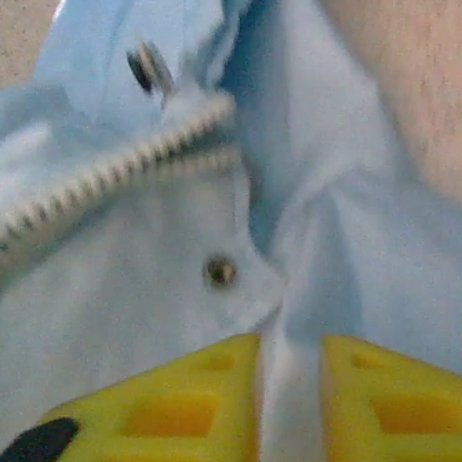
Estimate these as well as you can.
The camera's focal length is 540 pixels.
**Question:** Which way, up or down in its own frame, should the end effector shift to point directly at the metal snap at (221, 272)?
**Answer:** down

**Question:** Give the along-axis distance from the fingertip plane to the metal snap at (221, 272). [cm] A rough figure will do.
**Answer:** roughly 7 cm

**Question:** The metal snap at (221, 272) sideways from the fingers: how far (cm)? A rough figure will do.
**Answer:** left: 2 cm

